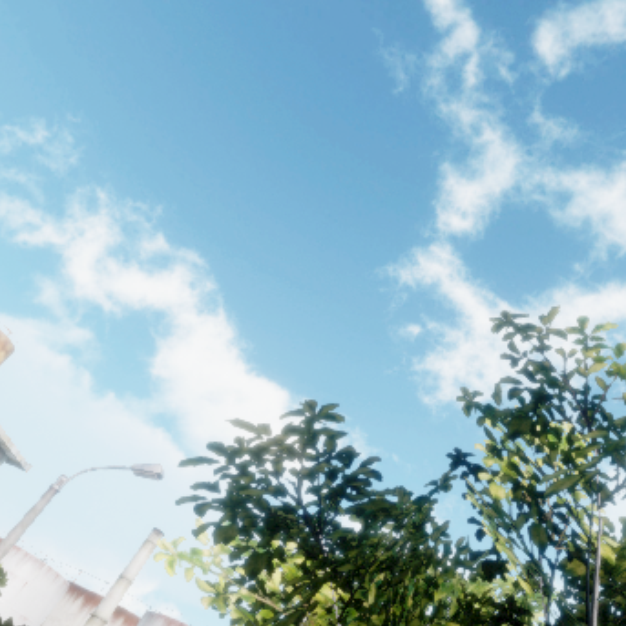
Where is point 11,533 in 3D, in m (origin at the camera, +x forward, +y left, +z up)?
(15.66, 7.74, -5.92)

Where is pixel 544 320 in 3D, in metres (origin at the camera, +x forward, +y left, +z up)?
(4.26, -1.78, -0.08)

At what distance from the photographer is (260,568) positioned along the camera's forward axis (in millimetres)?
3852

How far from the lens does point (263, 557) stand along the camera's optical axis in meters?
3.91

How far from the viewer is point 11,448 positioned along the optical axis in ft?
67.4

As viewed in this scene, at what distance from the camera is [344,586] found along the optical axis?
4838 mm

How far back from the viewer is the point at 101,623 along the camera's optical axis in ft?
210

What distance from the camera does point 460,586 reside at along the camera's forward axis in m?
6.60

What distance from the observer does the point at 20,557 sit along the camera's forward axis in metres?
70.7

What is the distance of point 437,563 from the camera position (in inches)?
143

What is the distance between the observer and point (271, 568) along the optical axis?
3.85 metres

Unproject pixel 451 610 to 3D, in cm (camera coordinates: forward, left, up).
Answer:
(639, -166, -352)
